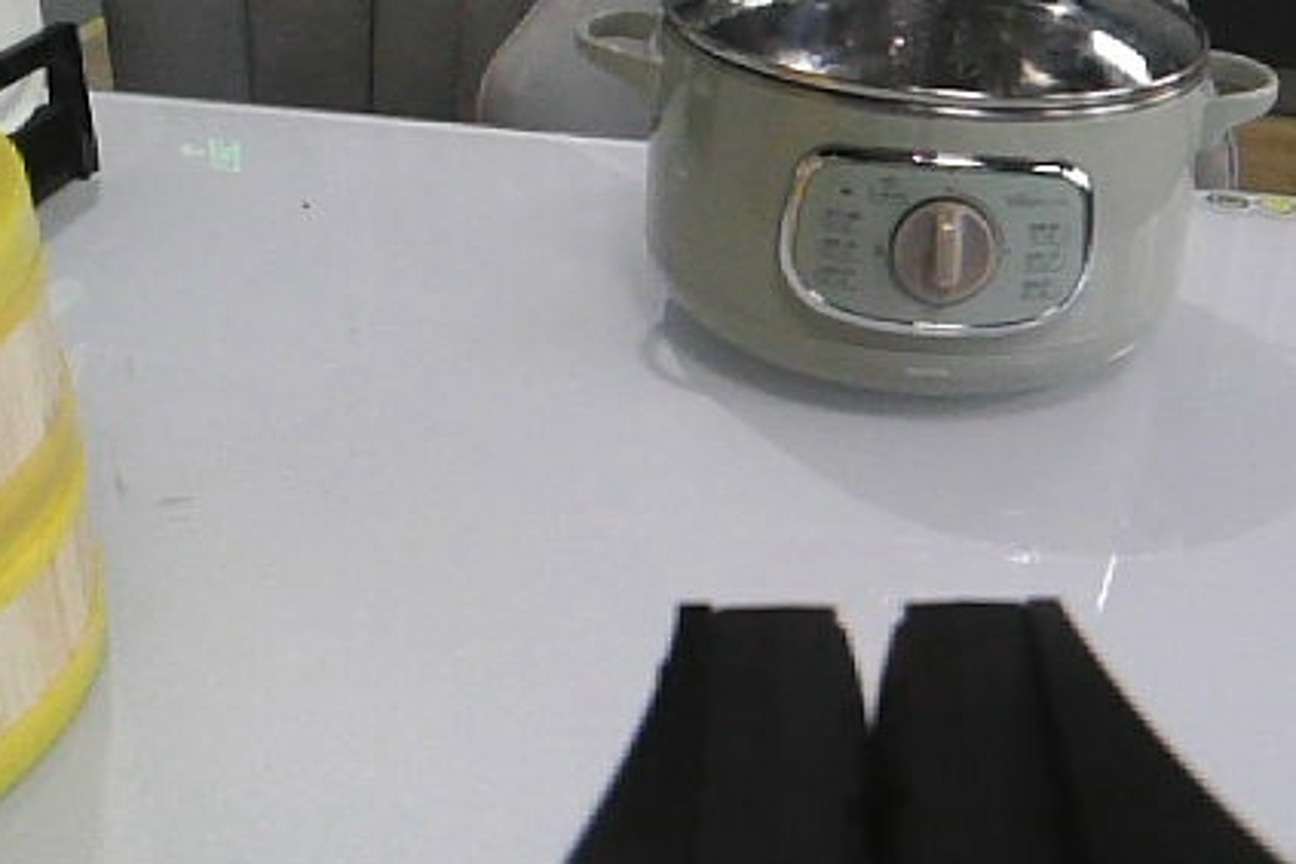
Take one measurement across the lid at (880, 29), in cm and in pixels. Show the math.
Actual size ≈ 22.9 cm
Opposite edges: (664, 17), (1206, 48)
Size in the image = √((1206 − 664)² + (48 − 17)²) = 543 px
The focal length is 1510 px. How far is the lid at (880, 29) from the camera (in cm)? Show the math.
Distance = focal length × actual size ÷ size in the image = 1510 × 22.9 ÷ 543 = 63.7 cm
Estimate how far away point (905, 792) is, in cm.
9.5
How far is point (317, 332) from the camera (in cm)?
64.8
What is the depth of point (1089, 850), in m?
0.085
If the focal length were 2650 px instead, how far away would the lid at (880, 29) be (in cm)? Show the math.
Distance = focal length × actual size ÷ size in the image = 2650 × 22.9 ÷ 543 = 111.8 cm
